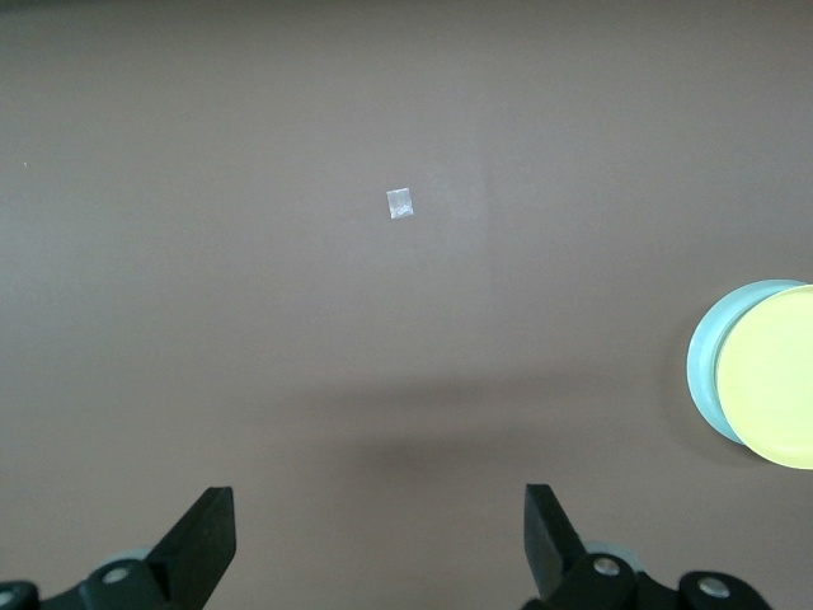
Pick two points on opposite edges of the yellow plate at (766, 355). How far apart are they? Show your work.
True size ~ 15.4 cm
Edge pixels: (764, 300), (764, 456)
Apparent size = 456 - 300 = 156 px
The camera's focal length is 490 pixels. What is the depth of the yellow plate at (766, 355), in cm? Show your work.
Depth = focal length * true size / apparent size = 490 * 15.4 / 156 = 48.4 cm
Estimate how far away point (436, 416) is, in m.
0.541
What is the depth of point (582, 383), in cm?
52.9
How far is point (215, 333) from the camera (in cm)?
54.7
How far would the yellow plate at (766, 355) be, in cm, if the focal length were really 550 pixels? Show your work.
Depth = focal length * true size / apparent size = 550 * 15.4 / 156 = 54.3 cm
